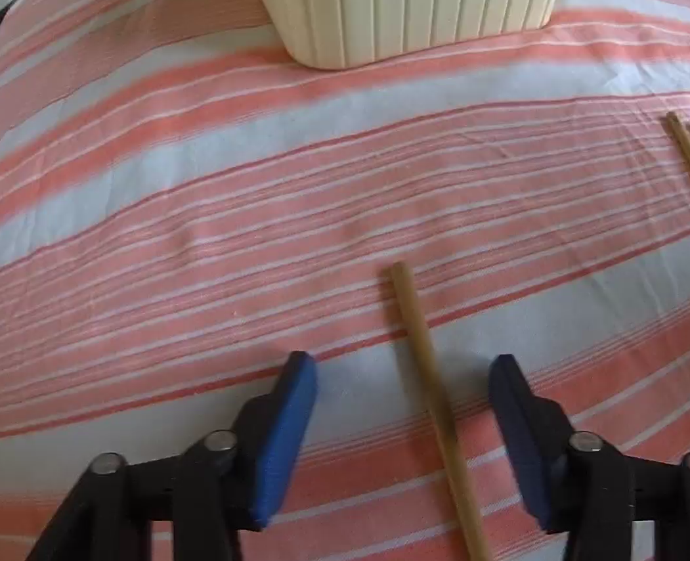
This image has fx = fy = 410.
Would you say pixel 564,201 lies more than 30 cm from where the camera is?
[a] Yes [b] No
b
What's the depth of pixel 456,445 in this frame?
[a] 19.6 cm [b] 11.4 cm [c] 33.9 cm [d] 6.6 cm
b
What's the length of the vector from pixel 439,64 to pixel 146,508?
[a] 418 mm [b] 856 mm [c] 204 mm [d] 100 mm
c
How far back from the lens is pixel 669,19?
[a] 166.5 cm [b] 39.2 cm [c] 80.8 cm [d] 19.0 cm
d
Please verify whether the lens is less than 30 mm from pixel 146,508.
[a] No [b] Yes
a
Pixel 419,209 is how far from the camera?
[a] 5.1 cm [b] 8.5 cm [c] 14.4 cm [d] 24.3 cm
c
